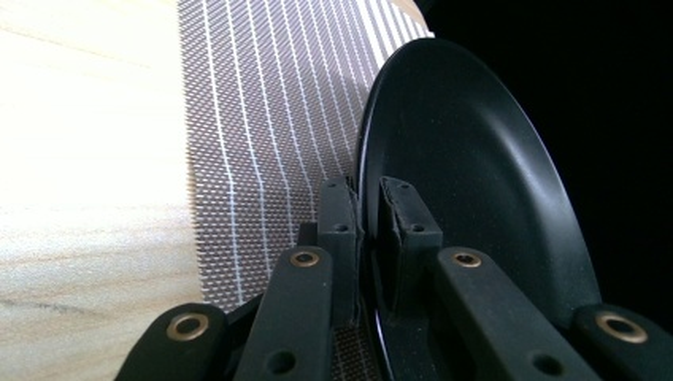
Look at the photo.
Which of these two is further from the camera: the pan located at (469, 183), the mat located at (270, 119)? pan
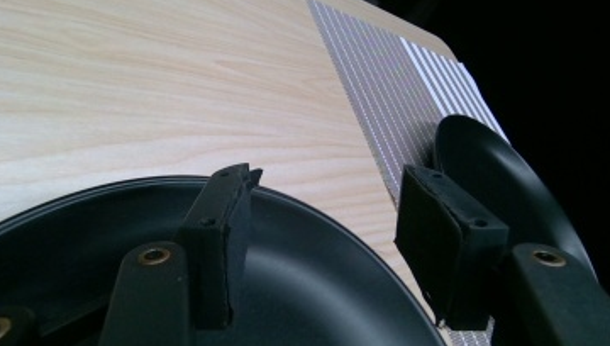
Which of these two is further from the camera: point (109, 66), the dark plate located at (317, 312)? point (109, 66)
